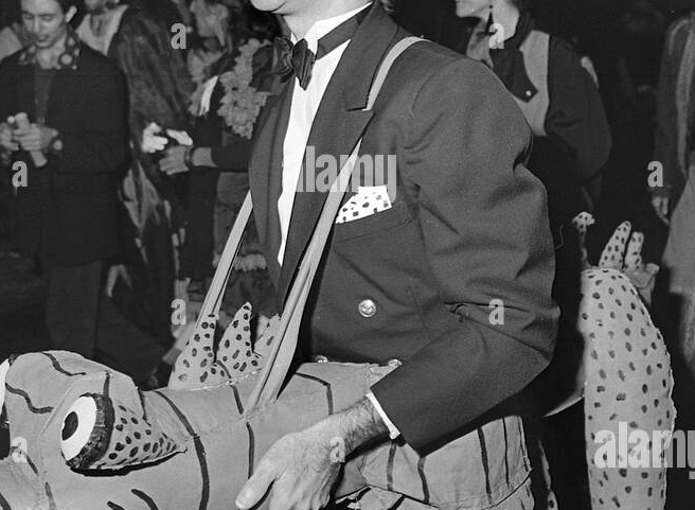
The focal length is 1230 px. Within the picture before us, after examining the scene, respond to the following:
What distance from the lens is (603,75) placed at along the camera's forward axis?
276 centimetres

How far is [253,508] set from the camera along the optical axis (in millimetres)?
1596

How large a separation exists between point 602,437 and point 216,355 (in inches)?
24.1

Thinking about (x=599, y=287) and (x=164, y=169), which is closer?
(x=599, y=287)

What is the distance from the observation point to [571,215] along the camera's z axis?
2.67 meters

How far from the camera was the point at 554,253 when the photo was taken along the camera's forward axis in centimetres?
170

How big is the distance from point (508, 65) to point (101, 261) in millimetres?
1011

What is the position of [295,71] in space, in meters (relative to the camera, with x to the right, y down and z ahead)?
(-0.08, -0.27, 1.81)

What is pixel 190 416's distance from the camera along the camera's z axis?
1606mm

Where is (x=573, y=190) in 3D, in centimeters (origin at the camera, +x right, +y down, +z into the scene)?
(50, -14, 272)

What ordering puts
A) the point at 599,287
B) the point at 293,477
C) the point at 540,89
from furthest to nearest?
the point at 540,89 → the point at 599,287 → the point at 293,477

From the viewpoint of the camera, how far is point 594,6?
2741mm

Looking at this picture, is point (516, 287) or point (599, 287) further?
point (599, 287)

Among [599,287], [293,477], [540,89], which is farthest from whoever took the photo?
[540,89]

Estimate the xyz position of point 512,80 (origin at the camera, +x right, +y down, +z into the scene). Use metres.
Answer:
(0.36, -0.38, 2.69)

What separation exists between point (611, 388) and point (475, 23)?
3.56ft

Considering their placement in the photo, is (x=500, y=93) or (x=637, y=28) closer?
(x=500, y=93)

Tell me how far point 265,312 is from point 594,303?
83cm

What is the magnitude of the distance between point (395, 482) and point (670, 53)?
1468 mm

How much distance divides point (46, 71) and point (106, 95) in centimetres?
15

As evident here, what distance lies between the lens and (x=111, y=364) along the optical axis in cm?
276

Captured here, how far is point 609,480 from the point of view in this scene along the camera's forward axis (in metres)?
1.97

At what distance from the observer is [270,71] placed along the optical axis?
2.78 meters
